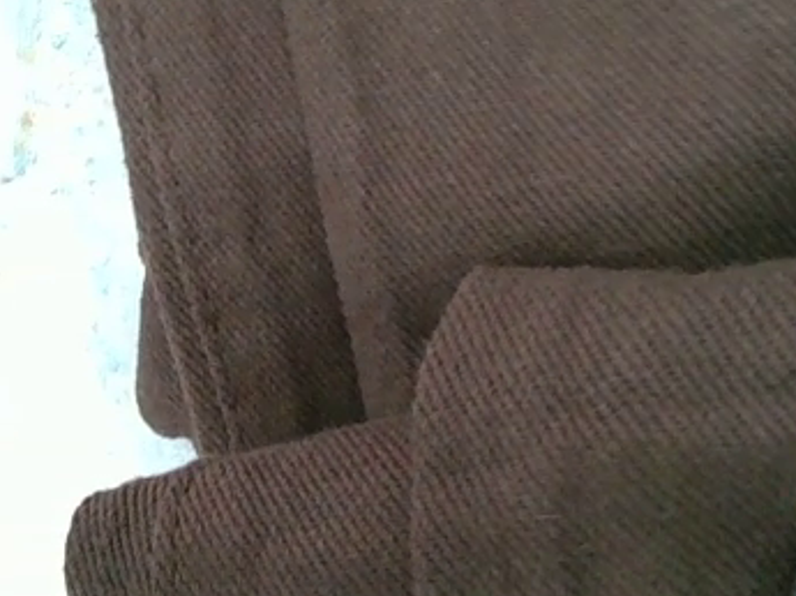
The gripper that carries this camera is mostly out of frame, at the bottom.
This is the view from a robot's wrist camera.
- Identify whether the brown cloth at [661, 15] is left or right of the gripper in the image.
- I'm going with right.
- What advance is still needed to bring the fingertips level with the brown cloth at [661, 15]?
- 0.041 meters ahead.
